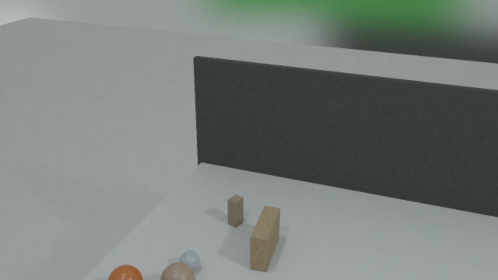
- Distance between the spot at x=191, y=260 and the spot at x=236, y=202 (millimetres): 195
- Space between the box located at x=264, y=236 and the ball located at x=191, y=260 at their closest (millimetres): 102
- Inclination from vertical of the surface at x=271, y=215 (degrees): 90
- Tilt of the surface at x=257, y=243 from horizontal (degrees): 90
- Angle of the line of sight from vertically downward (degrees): 65
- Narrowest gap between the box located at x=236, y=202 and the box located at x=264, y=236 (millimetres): 72
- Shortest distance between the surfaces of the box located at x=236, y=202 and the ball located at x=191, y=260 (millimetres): 154
